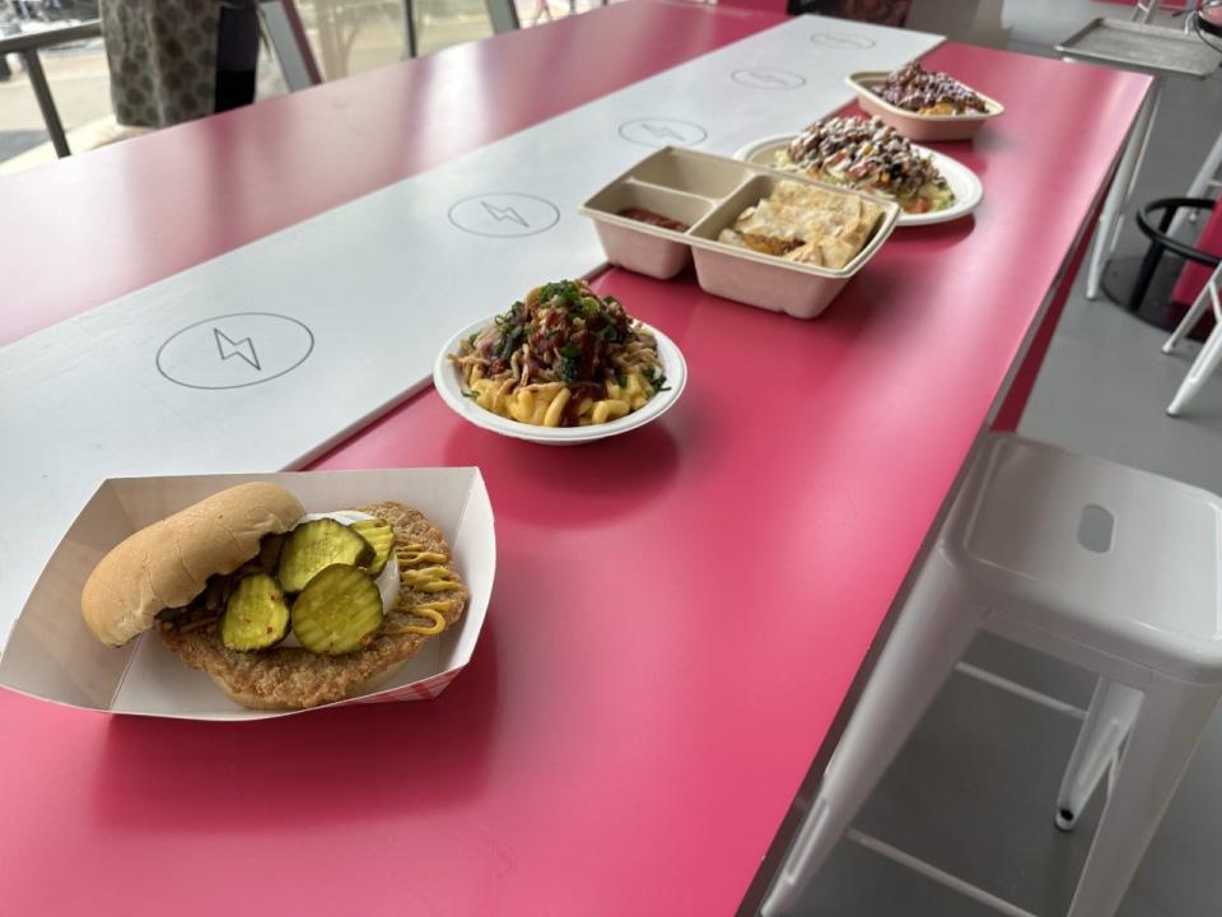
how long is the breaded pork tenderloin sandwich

7.0 inches

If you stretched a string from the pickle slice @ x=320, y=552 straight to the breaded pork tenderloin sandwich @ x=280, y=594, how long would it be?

1.0 inches

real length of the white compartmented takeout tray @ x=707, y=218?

8.2 inches

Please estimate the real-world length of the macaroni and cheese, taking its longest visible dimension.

5.0 inches

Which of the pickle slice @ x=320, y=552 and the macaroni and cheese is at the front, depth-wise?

the pickle slice

